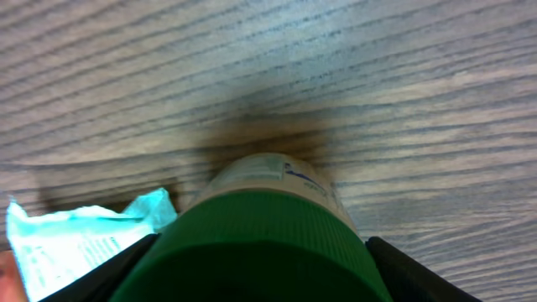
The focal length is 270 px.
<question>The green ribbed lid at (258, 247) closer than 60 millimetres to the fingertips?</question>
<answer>Yes.</answer>
